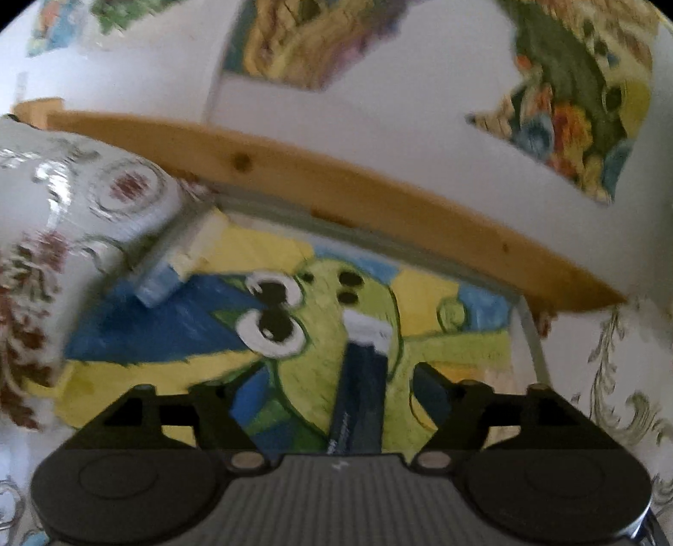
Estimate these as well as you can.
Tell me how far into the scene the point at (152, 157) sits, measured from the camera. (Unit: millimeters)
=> 295
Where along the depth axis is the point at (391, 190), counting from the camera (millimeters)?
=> 295
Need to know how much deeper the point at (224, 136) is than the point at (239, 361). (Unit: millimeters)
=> 73
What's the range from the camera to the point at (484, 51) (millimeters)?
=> 264
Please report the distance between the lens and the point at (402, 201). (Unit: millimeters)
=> 298
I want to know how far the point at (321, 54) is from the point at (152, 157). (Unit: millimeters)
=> 219
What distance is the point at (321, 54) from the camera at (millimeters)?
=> 295
